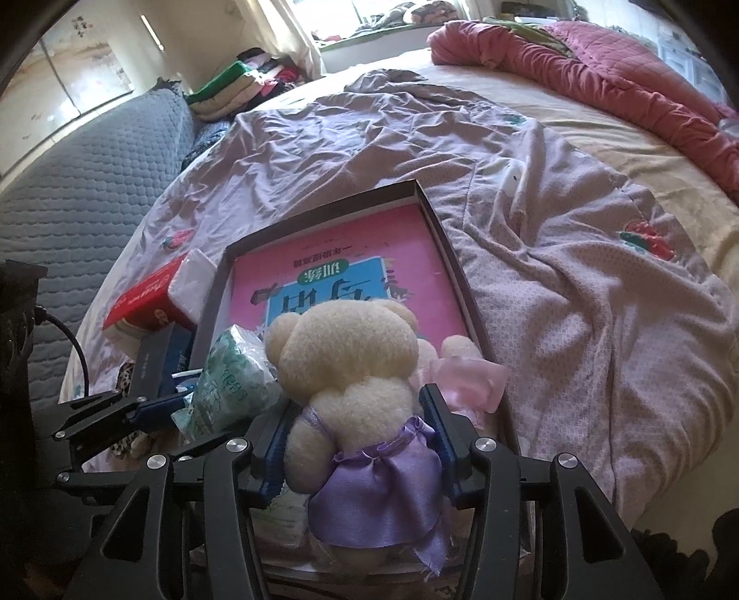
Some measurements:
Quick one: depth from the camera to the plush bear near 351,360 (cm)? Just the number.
9.3
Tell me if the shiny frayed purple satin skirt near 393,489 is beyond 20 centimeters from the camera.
No
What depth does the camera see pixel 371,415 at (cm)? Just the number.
8.3
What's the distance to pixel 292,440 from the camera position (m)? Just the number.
0.083
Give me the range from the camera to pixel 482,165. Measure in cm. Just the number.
28.4
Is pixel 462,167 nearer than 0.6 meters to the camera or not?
Yes
